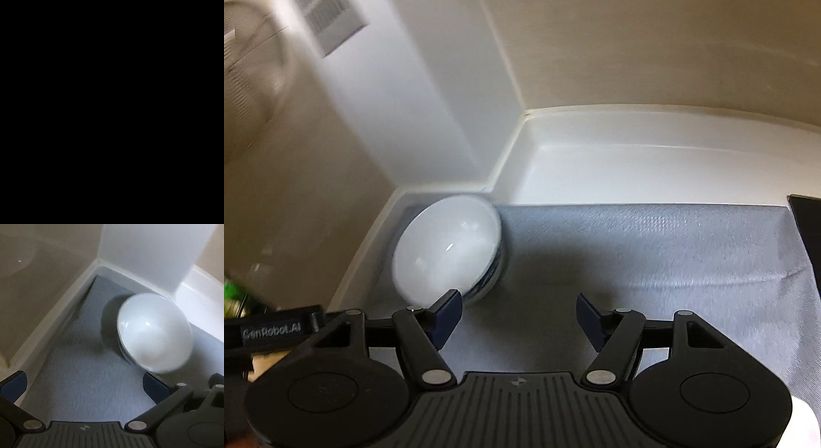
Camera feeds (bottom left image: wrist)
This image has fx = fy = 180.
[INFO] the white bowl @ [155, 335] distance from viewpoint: 0.269 meters
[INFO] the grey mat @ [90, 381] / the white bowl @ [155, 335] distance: 0.120 meters
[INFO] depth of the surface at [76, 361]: 0.235 meters
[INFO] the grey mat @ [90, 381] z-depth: 0.229 meters
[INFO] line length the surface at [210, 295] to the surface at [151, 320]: 0.230 meters
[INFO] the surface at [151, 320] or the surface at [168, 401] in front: The surface at [168, 401]
